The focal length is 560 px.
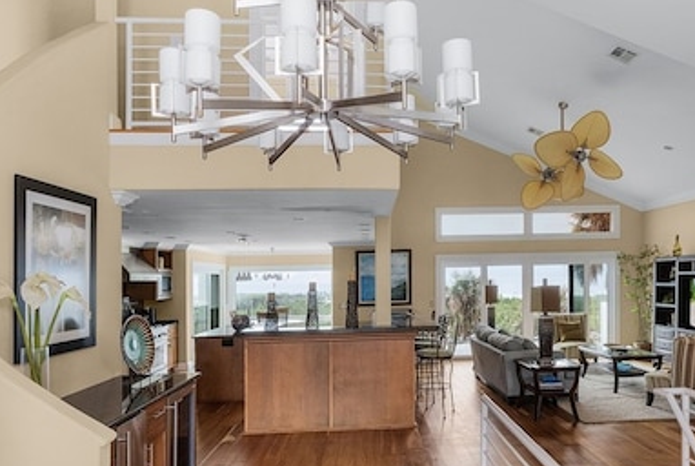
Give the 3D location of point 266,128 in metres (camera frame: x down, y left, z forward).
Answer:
(-0.43, 0.33, 2.40)

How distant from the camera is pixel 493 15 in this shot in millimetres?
5788

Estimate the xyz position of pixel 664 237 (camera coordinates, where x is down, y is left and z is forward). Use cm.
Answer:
(8, -552, 930)

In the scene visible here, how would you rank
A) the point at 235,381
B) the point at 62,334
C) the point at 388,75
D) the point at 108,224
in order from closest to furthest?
the point at 388,75
the point at 62,334
the point at 108,224
the point at 235,381

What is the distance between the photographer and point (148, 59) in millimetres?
4904

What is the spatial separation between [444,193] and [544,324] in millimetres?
4955

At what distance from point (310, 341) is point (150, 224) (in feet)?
8.72

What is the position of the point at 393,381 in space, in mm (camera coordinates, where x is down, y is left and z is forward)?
(1503, -477, 5536)

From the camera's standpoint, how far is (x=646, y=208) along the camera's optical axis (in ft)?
32.7

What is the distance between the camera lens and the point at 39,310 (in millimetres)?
3272

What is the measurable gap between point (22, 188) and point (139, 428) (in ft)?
4.76

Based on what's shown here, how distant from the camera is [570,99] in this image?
6.84 meters

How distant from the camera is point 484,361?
7.27 m

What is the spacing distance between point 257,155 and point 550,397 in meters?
4.07

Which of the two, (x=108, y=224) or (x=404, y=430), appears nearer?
(x=108, y=224)

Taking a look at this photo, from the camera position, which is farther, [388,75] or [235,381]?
[235,381]

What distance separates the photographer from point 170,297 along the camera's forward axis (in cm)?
1053

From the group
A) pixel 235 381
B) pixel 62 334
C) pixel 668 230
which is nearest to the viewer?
pixel 62 334

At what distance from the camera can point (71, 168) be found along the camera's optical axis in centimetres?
383

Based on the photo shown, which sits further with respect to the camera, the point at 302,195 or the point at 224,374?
the point at 224,374

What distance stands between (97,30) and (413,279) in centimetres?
706

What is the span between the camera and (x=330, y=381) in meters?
5.53

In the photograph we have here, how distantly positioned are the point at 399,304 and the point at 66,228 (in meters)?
7.16
